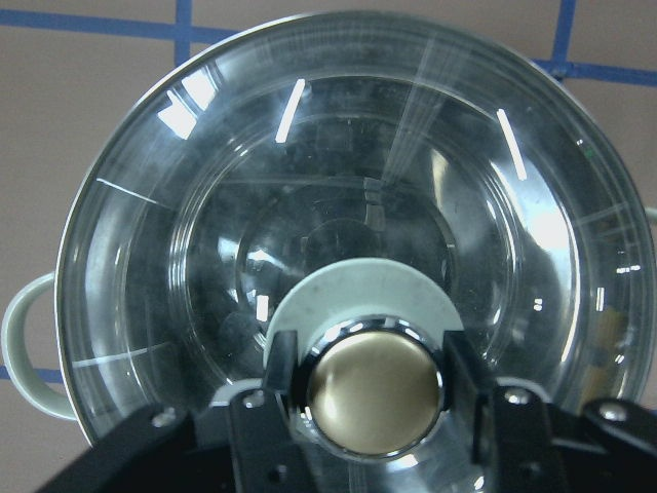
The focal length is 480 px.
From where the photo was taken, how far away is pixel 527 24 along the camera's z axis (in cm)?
30.0

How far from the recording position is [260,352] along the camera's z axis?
0.211 m

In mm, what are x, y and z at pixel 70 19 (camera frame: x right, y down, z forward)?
(-165, -140, 296)

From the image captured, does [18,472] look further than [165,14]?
Yes

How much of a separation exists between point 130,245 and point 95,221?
16 millimetres

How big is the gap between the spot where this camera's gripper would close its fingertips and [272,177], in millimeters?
87

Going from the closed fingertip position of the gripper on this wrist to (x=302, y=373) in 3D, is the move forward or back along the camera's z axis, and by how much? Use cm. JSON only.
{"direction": "back", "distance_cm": 3.4}

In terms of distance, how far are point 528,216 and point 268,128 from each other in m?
0.112

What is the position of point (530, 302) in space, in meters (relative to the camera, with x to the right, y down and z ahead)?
(0.083, 0.025, 0.205)

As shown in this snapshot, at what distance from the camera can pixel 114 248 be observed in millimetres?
188

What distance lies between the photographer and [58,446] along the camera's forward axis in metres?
0.339

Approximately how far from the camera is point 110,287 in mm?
191

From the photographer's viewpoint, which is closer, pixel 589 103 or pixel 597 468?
pixel 597 468

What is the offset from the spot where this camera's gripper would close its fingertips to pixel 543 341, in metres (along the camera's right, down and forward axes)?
(0.076, 0.002, 0.045)

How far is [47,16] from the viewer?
0.295 meters

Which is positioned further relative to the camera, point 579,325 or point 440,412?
point 579,325

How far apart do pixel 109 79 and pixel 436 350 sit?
0.273 m

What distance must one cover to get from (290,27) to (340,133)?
0.142 ft

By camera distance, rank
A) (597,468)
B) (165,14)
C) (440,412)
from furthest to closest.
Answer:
(165,14), (440,412), (597,468)

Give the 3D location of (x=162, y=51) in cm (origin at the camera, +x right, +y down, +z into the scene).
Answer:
(-10.9, -12.0, 29.9)

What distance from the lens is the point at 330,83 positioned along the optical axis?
0.187 metres

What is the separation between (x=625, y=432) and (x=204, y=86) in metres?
0.168

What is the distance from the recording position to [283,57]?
180 mm

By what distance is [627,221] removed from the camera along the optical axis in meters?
0.182

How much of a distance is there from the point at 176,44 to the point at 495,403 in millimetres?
284

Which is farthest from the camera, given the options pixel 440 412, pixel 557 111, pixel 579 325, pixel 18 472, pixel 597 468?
pixel 18 472

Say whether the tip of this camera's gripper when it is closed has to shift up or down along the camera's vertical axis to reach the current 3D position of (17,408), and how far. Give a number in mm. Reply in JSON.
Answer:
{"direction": "down", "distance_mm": 76}
